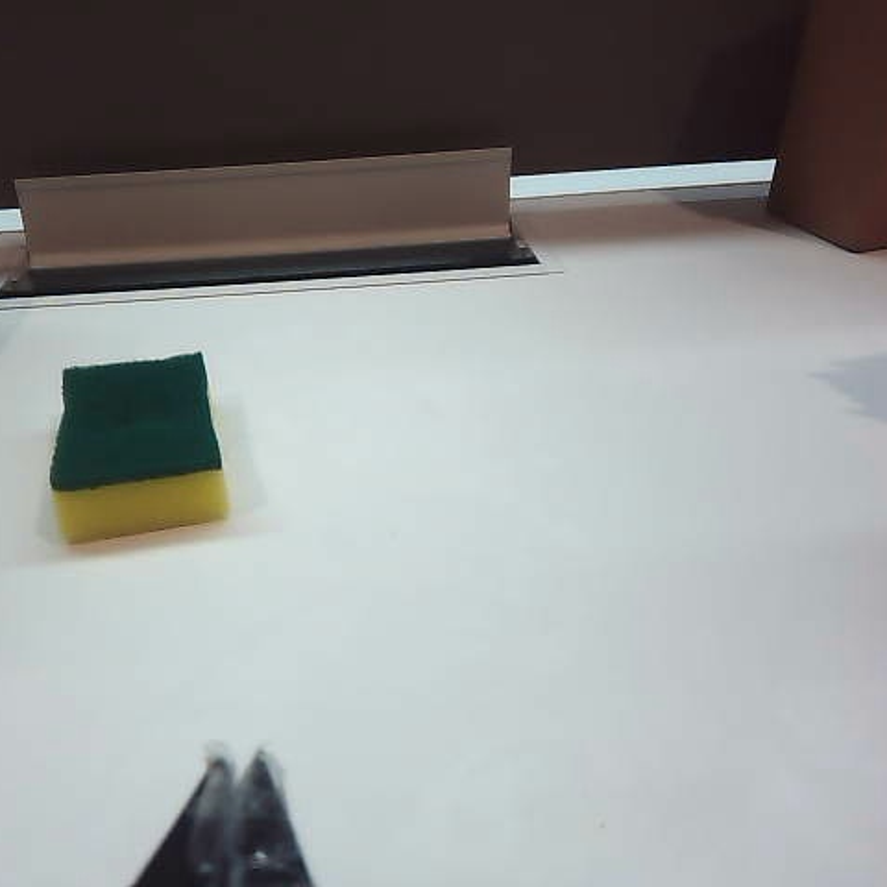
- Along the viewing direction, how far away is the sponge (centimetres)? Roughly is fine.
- 35 cm
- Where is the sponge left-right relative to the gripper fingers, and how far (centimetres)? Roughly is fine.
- left: 7 cm
